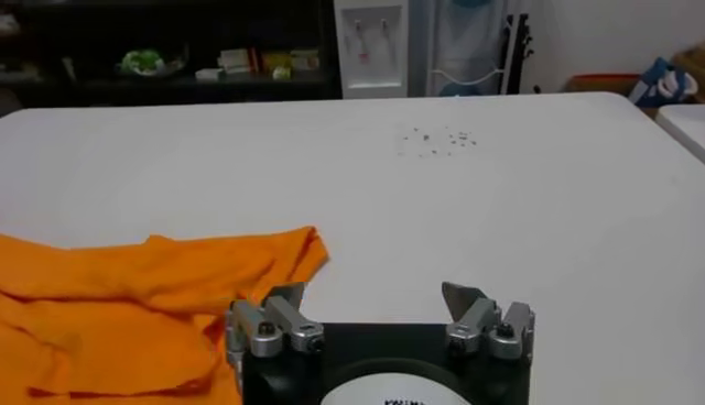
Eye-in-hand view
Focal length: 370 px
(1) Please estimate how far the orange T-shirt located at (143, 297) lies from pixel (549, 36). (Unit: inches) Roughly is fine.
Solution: Best guess: 78 in.
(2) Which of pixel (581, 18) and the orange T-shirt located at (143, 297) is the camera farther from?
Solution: Pixel (581, 18) is farther.
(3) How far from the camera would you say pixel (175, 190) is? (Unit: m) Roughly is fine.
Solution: Depth: 0.49 m.
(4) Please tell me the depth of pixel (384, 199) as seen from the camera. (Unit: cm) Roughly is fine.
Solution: Roughly 44 cm from the viewpoint.
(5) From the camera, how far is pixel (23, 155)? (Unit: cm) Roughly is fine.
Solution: Depth: 61 cm.
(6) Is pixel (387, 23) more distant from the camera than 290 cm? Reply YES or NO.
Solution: NO
